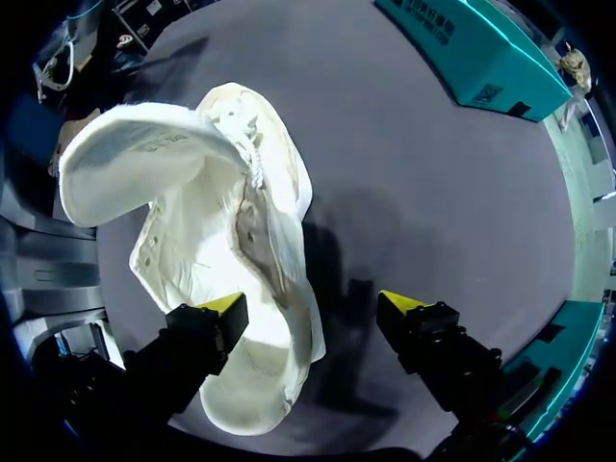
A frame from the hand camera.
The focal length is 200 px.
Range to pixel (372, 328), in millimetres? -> Its depth is about 171 mm.
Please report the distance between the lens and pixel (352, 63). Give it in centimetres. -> It's about 21.5 cm away.
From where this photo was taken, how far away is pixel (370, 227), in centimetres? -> Depth: 18.5 cm.
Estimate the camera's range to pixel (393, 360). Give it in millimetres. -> Estimated at 163 mm.
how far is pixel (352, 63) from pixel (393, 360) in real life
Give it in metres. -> Around 0.368 m, point to point.
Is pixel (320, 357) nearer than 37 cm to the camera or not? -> Yes
